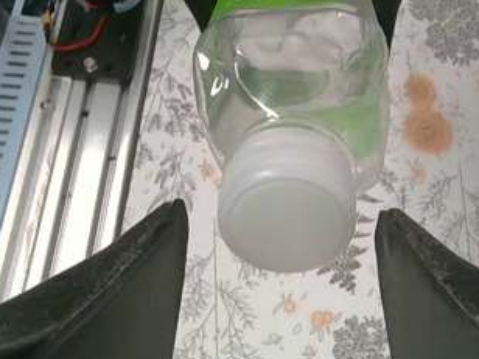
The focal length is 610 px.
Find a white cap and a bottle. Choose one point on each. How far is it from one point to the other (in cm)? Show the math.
White cap: pixel (290, 187), depth ~ 13.2 cm
Bottle: pixel (293, 50), depth ~ 16.7 cm
Gap across the image ~ 3.5 cm
Depth gap = 16.7 - 13.2 = 3.5 cm
Total distance = sqrt(gap across the image**2 + depth gap**2) = sqrt(3.5**2 + 3.5**2) = 4.9 cm
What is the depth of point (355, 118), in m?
0.170
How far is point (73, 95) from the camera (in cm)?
53.4
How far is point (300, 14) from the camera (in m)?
0.171
